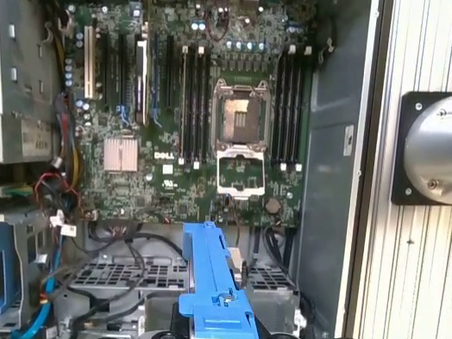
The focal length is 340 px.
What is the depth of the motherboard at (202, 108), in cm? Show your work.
True size ~ 31.2 cm
Endpoints: (73, 104), (308, 113)
Apparent size = sqrt((308 - 73)**2 + (113 - 104)**2) = 235 px
Distance = focal length * true size / apparent size = 340 * 31.2 / 235 = 45.1 cm
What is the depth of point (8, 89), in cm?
31.1
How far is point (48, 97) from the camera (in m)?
0.40
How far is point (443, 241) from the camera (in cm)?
51.2
